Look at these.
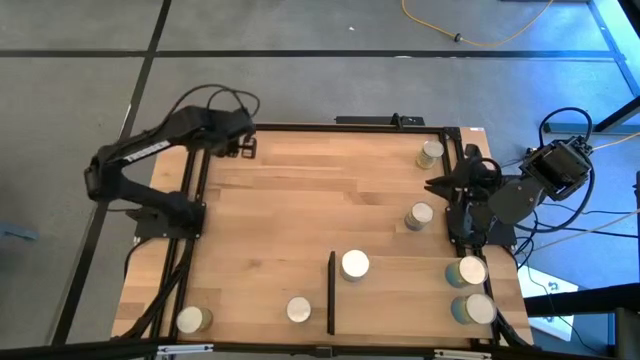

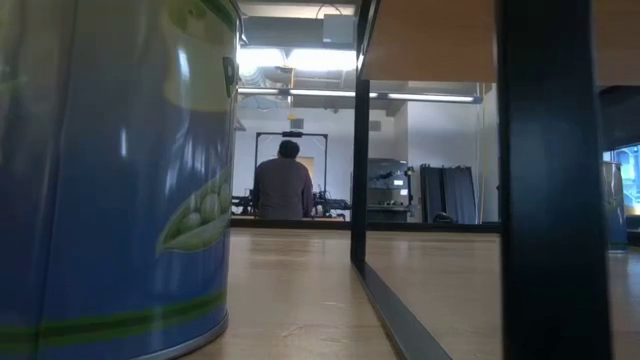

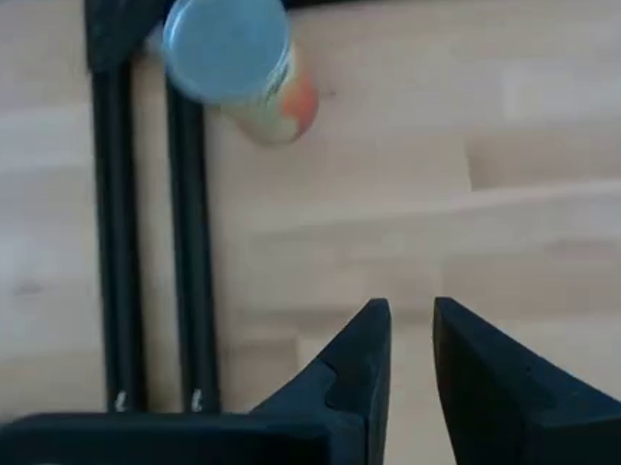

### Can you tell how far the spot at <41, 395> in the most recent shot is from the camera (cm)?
roughly 36.7cm

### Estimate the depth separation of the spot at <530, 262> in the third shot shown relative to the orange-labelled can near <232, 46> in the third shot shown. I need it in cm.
roughly 5.7cm

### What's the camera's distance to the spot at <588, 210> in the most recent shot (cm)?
roughly 30.5cm

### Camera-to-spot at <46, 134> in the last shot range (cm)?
roughly 38.0cm

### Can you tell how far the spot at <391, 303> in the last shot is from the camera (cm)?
roughly 32.7cm

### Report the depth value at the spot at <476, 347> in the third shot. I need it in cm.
roughly 7.5cm

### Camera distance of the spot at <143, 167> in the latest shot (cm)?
roughly 36.4cm

